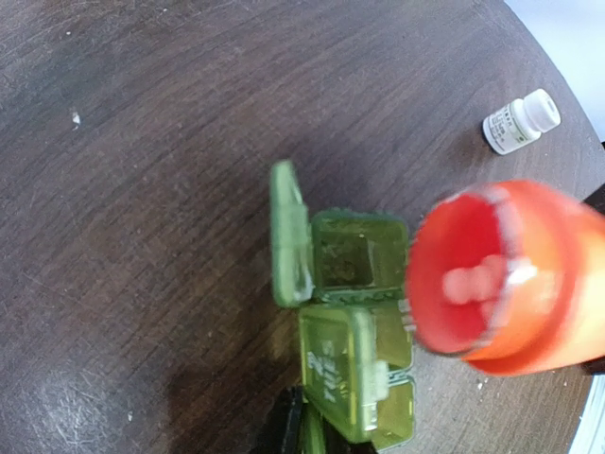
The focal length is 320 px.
For the arm to point straight at the small white bottle at 513,127, its up/down shift in the gripper's own frame is 3.2 inches up.
In the wrist camera image, the vertical offset of the orange bottle at 544,325 from the gripper's pointing line is 1.8 inches up.
Depth-wise, along the approach, the small white bottle at 513,127 lies in front of the fingers by 4.7 inches.
